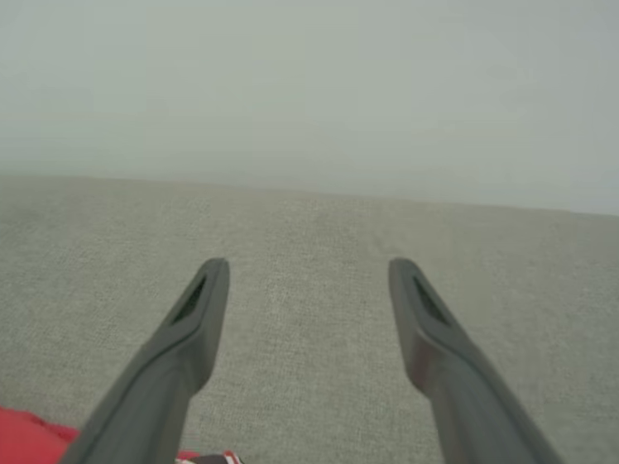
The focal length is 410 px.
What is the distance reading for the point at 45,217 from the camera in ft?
1.306

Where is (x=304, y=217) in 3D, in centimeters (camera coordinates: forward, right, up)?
(39.9, -0.5, 1.4)

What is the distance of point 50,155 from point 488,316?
27.97 inches

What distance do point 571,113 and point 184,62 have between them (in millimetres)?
506

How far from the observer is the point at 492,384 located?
0.070 m

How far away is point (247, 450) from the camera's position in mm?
206

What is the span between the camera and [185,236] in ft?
1.201

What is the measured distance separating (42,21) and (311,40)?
374 millimetres

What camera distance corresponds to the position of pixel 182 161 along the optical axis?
637 mm

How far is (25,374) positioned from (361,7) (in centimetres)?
48.8

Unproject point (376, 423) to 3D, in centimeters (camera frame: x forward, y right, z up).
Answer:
(21.8, 3.7, -10.6)

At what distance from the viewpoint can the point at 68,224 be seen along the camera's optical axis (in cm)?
38.5

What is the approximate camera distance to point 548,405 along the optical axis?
0.750ft

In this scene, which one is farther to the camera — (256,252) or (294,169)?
(294,169)

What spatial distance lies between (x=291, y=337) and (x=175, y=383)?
200 mm

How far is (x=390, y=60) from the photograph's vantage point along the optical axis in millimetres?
510

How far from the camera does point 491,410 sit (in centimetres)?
6.6

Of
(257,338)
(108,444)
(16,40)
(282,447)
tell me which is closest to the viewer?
(108,444)

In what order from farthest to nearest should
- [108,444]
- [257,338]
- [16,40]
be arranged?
[16,40] > [257,338] > [108,444]

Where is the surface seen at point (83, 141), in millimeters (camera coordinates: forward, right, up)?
(647, -365, 145)

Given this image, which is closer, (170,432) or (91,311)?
(170,432)

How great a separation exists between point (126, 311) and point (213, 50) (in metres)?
0.386

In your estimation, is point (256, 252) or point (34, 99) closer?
point (256, 252)
